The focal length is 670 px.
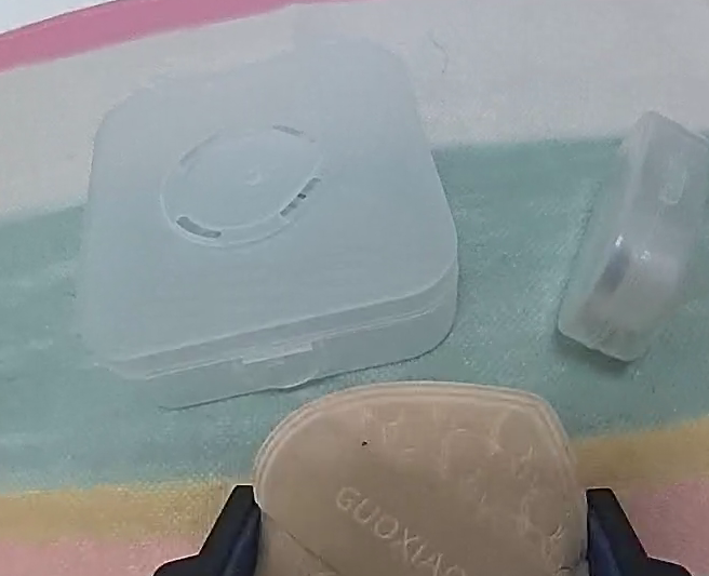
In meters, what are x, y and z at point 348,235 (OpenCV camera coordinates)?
(-0.001, -0.010, 0.131)

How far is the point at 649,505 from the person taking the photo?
4.63 inches

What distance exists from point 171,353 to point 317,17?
142 millimetres

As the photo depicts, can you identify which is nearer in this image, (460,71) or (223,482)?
(223,482)

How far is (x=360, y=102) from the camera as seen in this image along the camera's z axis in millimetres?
151

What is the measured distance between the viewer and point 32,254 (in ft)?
0.570

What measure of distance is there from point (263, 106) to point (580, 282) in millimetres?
84

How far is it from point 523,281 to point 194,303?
0.074 m

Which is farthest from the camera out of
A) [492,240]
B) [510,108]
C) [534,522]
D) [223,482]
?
[510,108]

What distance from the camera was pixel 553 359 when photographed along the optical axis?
0.138 metres

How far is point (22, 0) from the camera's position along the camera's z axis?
0.267 m

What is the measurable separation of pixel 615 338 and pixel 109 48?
0.202 metres

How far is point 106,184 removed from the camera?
0.149 m

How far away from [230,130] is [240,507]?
0.284ft

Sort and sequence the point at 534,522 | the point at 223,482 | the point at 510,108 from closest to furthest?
the point at 534,522, the point at 223,482, the point at 510,108

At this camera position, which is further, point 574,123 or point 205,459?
point 574,123

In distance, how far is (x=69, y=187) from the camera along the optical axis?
0.187 m

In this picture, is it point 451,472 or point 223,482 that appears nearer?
point 451,472

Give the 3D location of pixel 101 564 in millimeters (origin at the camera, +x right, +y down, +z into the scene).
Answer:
(-55, 57, 124)

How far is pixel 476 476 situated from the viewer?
10.4 centimetres

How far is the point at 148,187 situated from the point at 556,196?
0.099 meters

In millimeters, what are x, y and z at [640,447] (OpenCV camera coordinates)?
(58, 33, 125)

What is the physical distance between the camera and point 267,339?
0.126 m
